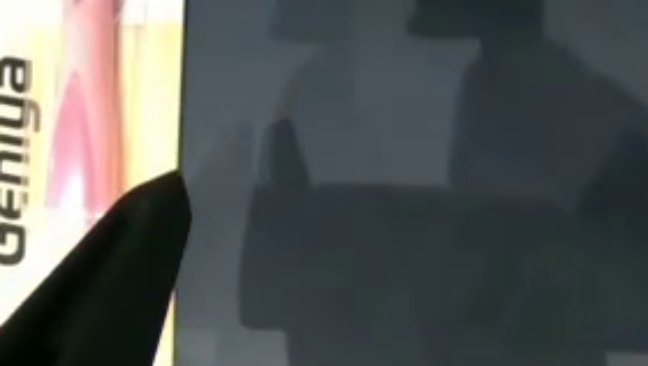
What is the distance between point (383, 195) and point (355, 364), measured point to point, in millimeters?
40 mm

how far apart point (332, 70) and point (630, 165)
Answer in millimeters.
The distance is about 75 mm.

Work out how far point (630, 12) is from the camera's viewpoint. Answer in millimeters.
I'd estimate 173 mm.

Tell me which of point (355, 364) and point (52, 362) sits nearer to the lens.
That would be point (52, 362).

Tell me how far it is between point (461, 341) and point (630, 12). Answer in millimeters.
It's about 87 mm.

Given 370 mm, is point (383, 195) nearer the camera than that?
yes

camera to point (332, 70) distance pls
Answer in millimeters.
The depth is 187 mm.

